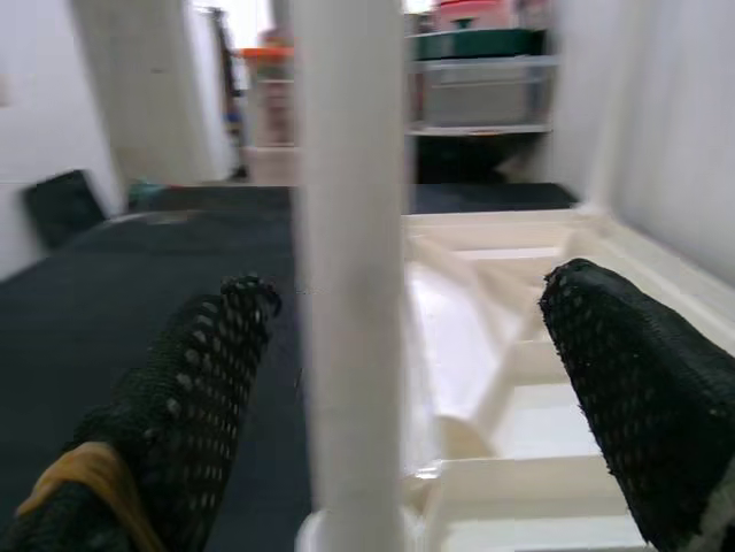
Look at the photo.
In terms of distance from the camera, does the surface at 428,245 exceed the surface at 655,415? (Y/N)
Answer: Y
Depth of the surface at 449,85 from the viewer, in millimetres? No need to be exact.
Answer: About 941 millimeters
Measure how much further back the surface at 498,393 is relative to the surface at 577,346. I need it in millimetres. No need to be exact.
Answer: About 258 millimeters
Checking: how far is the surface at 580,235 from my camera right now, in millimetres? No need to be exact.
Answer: About 643 millimeters
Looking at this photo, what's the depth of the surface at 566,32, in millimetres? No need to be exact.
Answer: About 886 millimeters
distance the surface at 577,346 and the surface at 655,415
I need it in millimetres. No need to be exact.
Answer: About 21 millimeters
